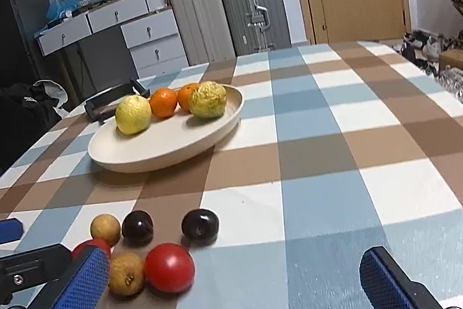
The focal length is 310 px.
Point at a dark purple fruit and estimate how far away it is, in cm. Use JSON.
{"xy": [139, 226], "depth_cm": 20.8}
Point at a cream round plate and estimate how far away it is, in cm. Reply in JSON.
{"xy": [122, 152], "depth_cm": 35.2}
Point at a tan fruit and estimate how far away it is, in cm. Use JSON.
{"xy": [127, 276], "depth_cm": 16.7}
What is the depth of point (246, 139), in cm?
31.6
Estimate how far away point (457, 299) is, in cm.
12.0
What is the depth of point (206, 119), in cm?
37.0
